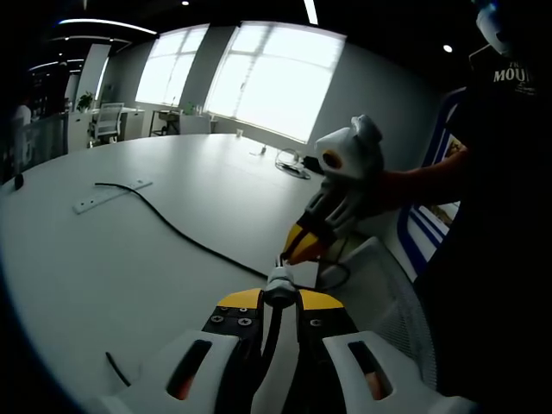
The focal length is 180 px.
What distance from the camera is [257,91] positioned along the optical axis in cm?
234.3

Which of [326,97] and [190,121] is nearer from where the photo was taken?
[190,121]

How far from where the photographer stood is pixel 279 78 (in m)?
2.18

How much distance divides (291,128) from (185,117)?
1541mm

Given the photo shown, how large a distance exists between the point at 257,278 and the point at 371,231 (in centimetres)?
241.4

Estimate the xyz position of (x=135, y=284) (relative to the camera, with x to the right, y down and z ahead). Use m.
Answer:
(-0.242, 0.128, 0.218)

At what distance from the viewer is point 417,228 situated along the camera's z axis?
59.21 inches

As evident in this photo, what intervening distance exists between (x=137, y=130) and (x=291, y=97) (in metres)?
2.95

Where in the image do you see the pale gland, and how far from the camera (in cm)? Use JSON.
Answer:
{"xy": [278, 283], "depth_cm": 11.6}

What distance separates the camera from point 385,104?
1818 mm

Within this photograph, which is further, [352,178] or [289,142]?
[289,142]

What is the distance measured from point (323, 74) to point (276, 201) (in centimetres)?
232.2

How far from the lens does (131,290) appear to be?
0.20 m

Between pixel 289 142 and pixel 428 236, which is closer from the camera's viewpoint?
pixel 428 236

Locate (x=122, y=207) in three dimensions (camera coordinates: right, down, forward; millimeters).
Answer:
(-413, -3, 349)

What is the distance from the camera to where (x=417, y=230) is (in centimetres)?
148.3

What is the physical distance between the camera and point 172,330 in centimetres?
18.7

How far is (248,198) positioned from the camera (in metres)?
0.65
